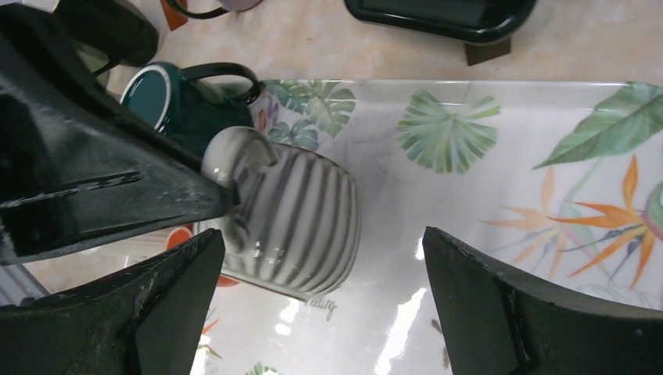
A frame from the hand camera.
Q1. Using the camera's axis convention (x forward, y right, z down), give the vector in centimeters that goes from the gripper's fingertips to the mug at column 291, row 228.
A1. 0.9, -1.5, -0.2

